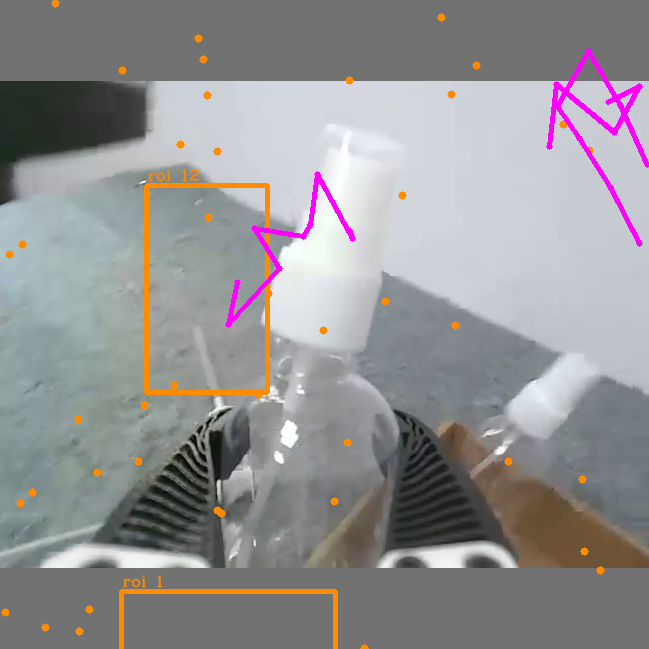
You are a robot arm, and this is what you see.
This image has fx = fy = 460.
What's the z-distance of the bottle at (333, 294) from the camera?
It's roughly 9.7 centimetres from the lens.
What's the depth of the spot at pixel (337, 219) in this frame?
Estimated at 9.5 centimetres.
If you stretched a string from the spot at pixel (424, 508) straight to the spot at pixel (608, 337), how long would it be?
Approximately 37.9 centimetres.
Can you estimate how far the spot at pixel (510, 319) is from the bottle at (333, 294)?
Best guess: 38.5 centimetres.
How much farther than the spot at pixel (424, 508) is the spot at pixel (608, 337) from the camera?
Roughly 30.8 centimetres.
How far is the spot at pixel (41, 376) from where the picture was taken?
Somewhere near 33.0 centimetres.
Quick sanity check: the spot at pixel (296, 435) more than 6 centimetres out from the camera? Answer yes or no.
Yes.
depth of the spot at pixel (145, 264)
Somewhere near 44.0 centimetres.
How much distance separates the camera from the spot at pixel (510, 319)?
I'd estimate 44.2 centimetres.
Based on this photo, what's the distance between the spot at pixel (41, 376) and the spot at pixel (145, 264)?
I get 14.9 centimetres.
